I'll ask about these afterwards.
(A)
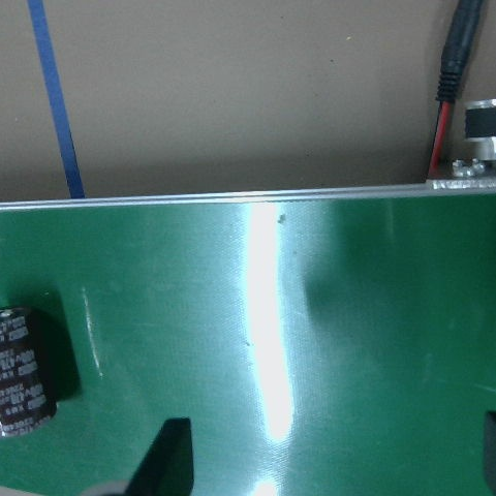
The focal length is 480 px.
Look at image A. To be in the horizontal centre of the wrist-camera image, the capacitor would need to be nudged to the right.
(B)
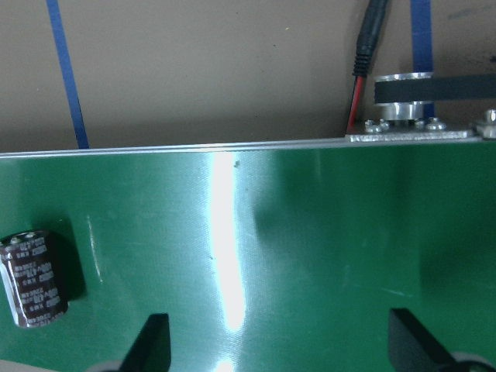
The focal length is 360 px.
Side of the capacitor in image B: left.
